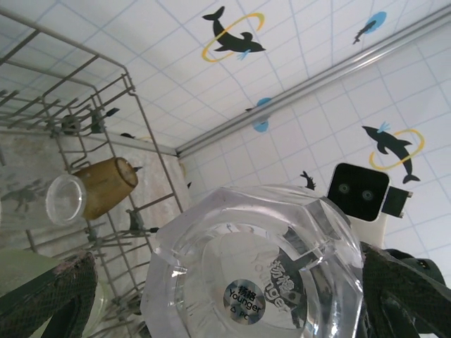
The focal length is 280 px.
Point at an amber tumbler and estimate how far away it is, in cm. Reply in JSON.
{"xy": [110, 179], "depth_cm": 36.9}
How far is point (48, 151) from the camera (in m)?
0.440
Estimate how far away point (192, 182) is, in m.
0.911
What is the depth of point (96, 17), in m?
0.353
